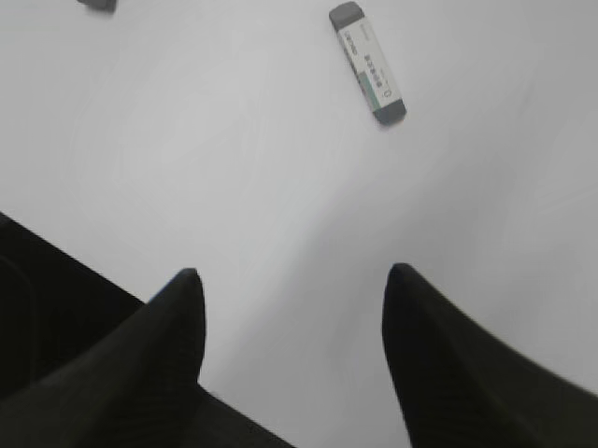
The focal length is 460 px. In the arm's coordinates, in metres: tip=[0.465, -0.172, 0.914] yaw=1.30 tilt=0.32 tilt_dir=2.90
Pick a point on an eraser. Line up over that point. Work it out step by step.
Eraser: pixel (351, 25)
Where the gripper would land: (294, 228)
Gap right in the picture ~ 0.030 m
Gap up in the picture ~ 0.105 m
Picture right, in the arm's axes = (cos(yaw), sin(yaw)) = (cos(1.30), sin(1.30)) = (0.267, 0.964)
Picture up, in the arm's axes = (-sin(yaw), cos(yaw)) = (-0.964, 0.267)
Move = gap right * picture right + gap up * picture up = 0.030 * (0.267, 0.964) + 0.105 * (-0.964, 0.267) = (-0.093, 0.057) m
New position = tip + move = (0.465, -0.172) + (-0.093, 0.057) = (0.372, -0.115) m
Length of the move = sqrt((-0.093)**2 + 0.057**2) = 0.109 m
Lined up before moving (within 0.02 m)? 0.109 >= 0.02, so no
